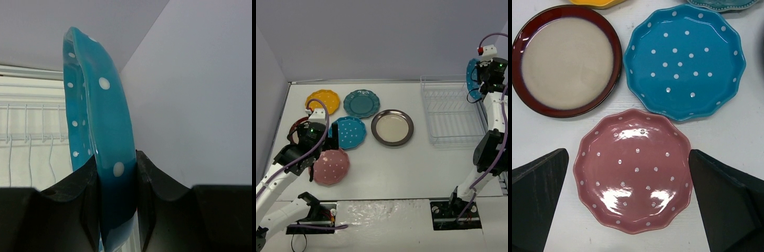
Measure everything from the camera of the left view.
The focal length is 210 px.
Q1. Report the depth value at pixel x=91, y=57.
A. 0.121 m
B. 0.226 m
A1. A.

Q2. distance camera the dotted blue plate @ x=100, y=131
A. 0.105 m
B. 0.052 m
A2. A.

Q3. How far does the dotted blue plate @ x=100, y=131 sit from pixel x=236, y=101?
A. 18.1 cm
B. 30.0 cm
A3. A.

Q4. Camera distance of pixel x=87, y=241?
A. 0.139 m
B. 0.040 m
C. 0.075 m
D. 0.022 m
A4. C.

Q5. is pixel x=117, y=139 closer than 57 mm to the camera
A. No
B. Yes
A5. A.

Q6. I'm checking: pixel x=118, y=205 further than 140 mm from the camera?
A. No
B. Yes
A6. A.

